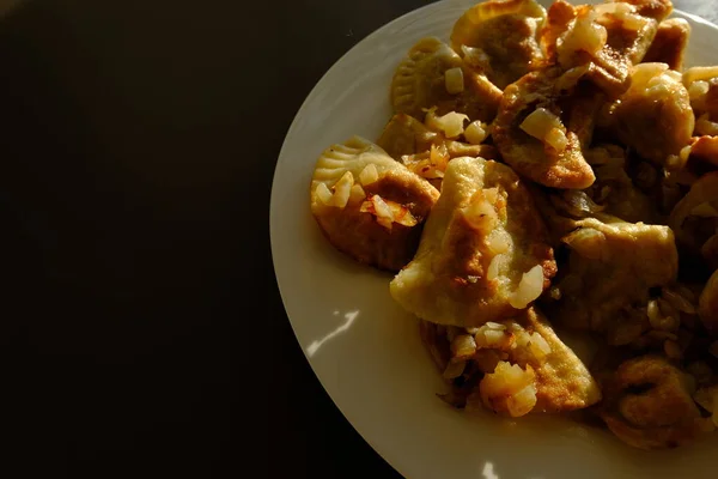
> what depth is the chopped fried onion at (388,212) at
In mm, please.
Around 449 millimeters
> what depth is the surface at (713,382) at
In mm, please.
Around 419 millimeters
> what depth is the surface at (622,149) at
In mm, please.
Around 482 millimeters
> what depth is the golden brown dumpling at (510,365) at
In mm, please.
Around 417 millimeters
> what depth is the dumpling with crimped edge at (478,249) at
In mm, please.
Around 427 millimeters
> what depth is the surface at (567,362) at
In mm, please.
Around 426 millimeters
